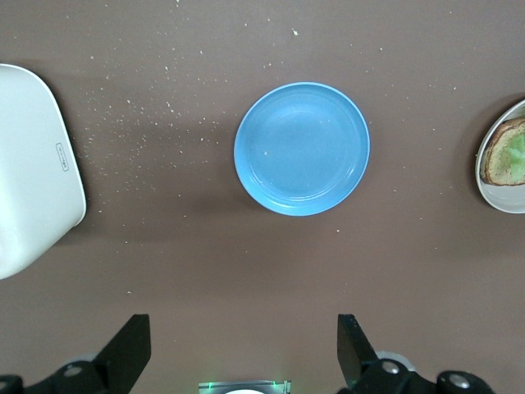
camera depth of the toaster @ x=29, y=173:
35.4 cm.
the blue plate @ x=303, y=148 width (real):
20.1 cm.
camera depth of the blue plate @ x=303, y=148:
47.9 cm.
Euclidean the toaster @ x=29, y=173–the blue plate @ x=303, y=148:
34.8 cm.
